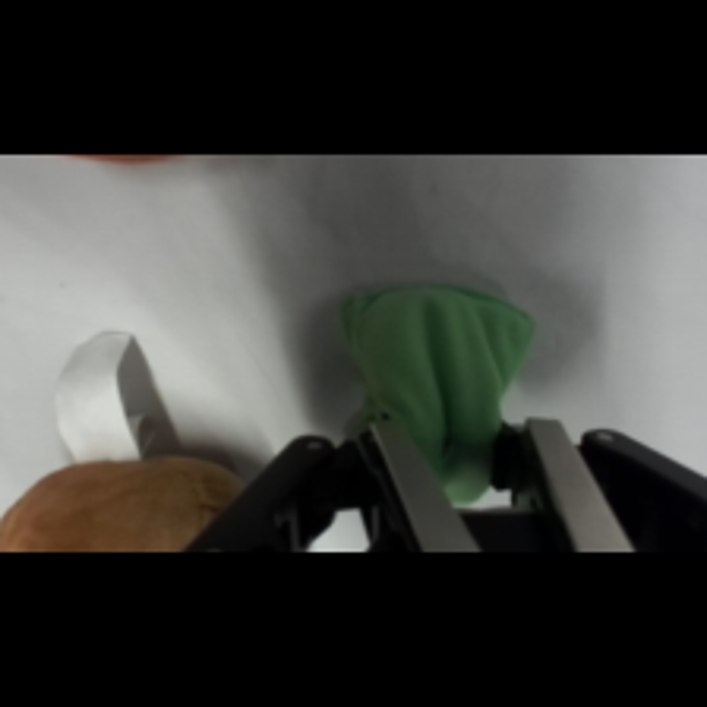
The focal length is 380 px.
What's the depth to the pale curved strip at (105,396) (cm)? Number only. 14.1
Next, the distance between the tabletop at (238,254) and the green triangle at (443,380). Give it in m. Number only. 0.090
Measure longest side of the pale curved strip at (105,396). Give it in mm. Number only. 49
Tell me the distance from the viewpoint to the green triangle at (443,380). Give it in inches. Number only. 5.0
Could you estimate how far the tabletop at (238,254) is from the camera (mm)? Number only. 146
